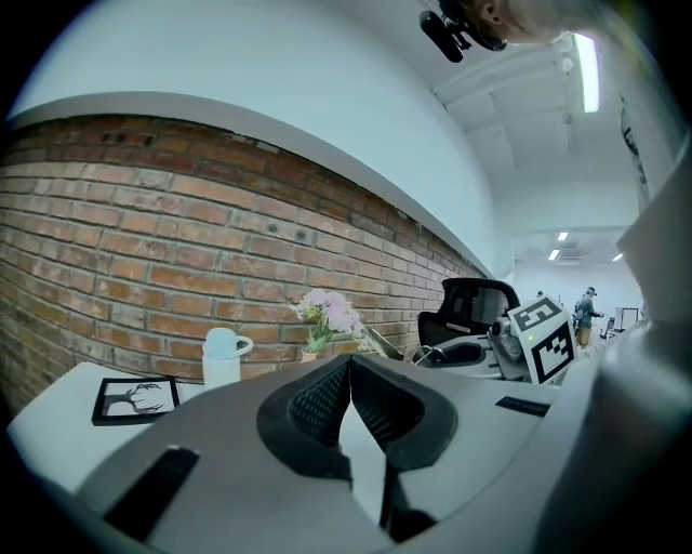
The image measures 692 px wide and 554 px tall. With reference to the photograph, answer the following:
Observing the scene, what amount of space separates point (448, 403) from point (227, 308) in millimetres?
458

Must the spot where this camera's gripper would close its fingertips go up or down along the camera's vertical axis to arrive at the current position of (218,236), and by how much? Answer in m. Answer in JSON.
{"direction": "up", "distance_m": 0.151}

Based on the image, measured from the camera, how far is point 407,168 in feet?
1.719

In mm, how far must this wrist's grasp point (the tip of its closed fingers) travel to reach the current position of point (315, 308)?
261

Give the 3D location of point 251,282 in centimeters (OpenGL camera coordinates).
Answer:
(-24.7, -1.9, -38.9)

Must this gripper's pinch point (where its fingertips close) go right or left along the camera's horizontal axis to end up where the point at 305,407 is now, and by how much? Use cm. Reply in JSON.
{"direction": "left", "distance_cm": 2.6}

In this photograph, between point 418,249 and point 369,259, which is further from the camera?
point 418,249

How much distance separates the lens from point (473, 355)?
179 millimetres

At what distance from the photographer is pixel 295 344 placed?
0.455 m

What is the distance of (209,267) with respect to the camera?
0.330 metres

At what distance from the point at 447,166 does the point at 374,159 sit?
0.596 meters

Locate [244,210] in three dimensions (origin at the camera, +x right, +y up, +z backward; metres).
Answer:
(-0.268, 0.172, -0.373)

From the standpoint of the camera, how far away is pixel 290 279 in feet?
1.470

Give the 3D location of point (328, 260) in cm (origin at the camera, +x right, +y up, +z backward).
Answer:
(-5.9, 5.0, -51.5)

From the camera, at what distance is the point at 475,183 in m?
0.991

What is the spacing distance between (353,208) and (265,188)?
30.1 cm

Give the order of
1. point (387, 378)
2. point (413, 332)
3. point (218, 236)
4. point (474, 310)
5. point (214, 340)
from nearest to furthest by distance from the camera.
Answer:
1. point (387, 378)
2. point (214, 340)
3. point (218, 236)
4. point (474, 310)
5. point (413, 332)

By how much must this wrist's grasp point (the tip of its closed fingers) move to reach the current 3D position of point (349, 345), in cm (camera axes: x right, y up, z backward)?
(0.3, -20.1, -45.6)

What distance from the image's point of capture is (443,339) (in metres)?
0.535

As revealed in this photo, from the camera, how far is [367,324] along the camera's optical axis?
0.610 metres

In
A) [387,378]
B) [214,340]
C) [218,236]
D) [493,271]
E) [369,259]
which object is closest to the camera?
[387,378]

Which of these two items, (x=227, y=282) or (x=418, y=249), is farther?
(x=418, y=249)

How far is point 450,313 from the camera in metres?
0.496

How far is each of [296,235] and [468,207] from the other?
110.6 centimetres

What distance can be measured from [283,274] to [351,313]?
8.45 inches

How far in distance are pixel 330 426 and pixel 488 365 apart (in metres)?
0.182
